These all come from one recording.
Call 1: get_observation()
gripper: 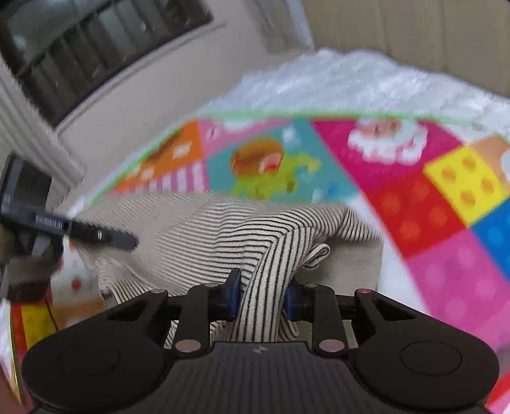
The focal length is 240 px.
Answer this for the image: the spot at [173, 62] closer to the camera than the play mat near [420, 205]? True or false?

false

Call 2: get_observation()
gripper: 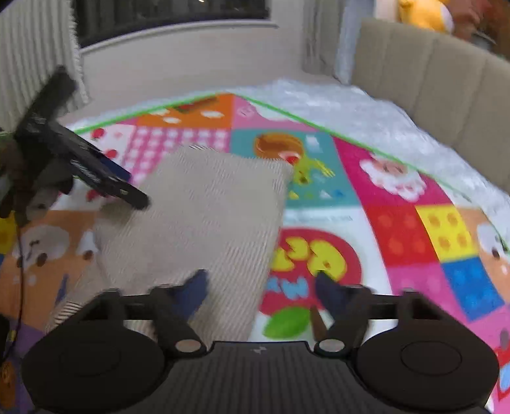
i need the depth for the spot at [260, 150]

0.410 m

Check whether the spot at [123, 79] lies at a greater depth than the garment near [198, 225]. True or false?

true

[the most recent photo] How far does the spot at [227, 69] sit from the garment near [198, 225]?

1.514 m

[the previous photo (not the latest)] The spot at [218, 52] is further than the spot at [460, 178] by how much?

1.141 m

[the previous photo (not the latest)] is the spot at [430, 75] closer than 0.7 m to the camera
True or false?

true

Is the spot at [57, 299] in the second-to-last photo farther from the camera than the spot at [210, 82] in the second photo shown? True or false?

false

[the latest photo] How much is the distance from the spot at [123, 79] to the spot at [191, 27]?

0.534 m

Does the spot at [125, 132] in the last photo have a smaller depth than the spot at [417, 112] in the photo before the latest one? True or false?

false

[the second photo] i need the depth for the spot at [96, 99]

1.247 m

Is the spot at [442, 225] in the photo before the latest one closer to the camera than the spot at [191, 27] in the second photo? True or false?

true

